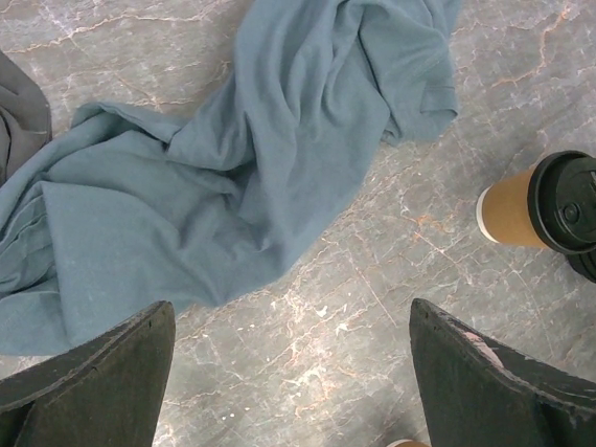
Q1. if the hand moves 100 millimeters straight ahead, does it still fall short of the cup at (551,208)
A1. yes

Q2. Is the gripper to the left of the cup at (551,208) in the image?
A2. yes

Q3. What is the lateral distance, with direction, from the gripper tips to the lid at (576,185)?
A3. right 0.235 meters

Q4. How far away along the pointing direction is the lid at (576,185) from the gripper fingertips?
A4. 0.195 meters

